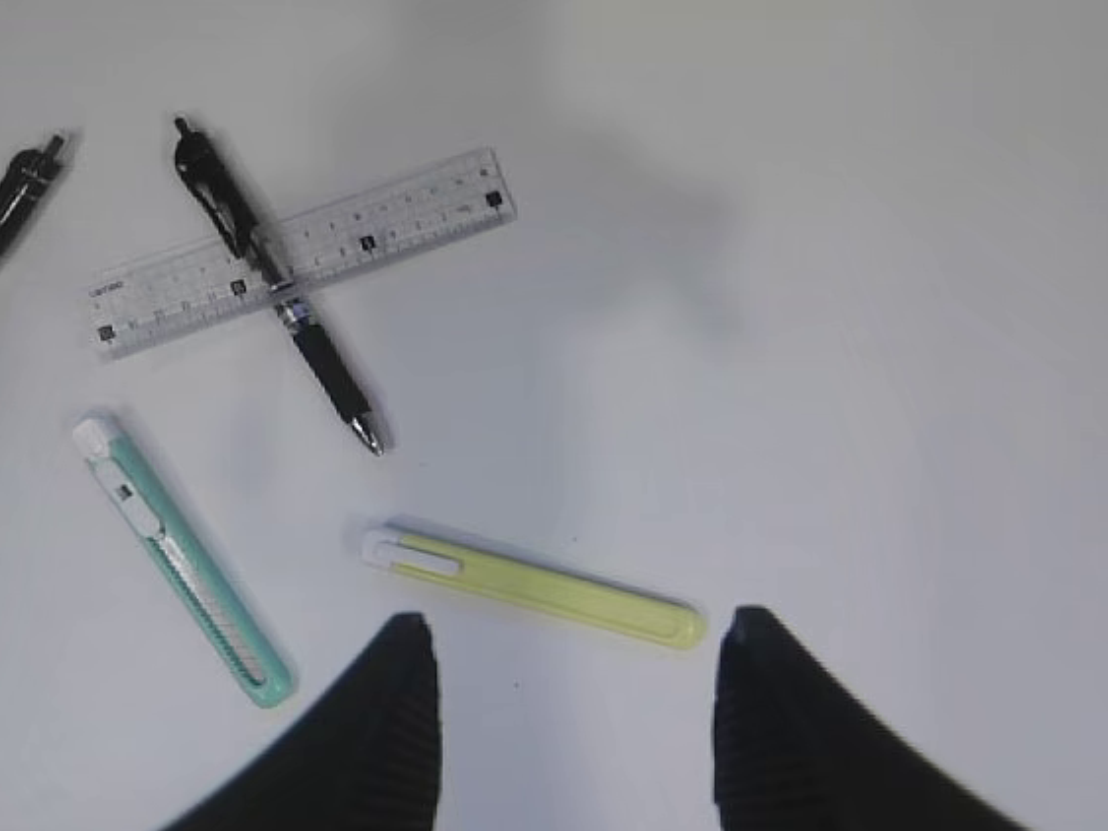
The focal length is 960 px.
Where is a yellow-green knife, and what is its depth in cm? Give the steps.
Position in the image: (534, 585)
Edges: (363, 540), (703, 632)
Apparent span = sqrt((703 - 363)^2 + (632 - 540)^2) = 352 px
Physical span ≈ 12.9 cm
Depth = focal length * physical span / apparent span = 960 * 12.9 / 352 = 35.2 cm
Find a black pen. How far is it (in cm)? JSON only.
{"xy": [278, 282], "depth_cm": 36.0}
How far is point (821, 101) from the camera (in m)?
0.355
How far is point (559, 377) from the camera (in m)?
0.362
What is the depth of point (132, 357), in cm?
37.4
